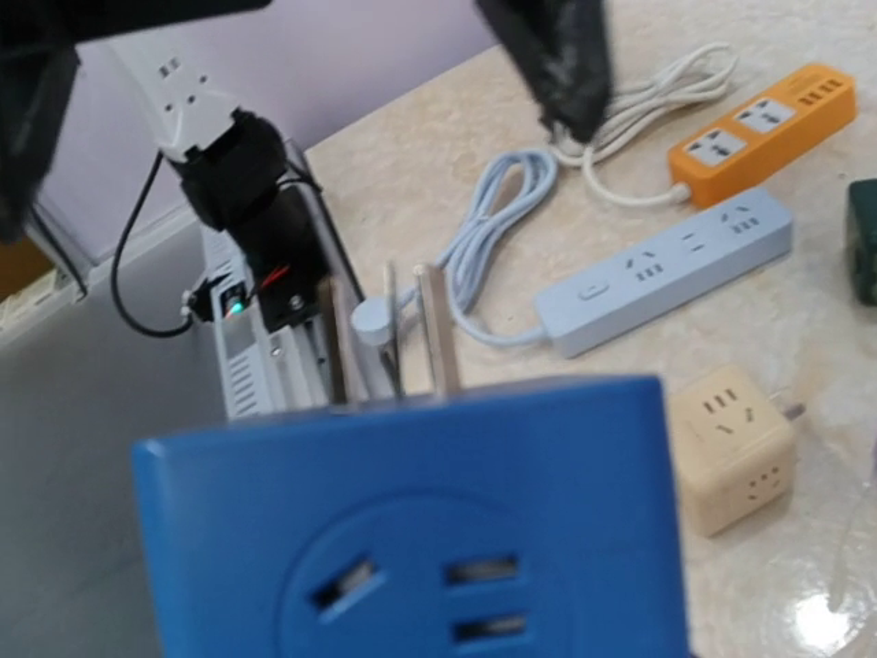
Does the light blue power strip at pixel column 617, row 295 have a width smaller than 30 millimeters?
[A] No
[B] Yes
[A] No
If the light blue power strip were slid to the beige cube adapter, which way would it move in the image, down or up?
[A] down
[B] up
[A] down
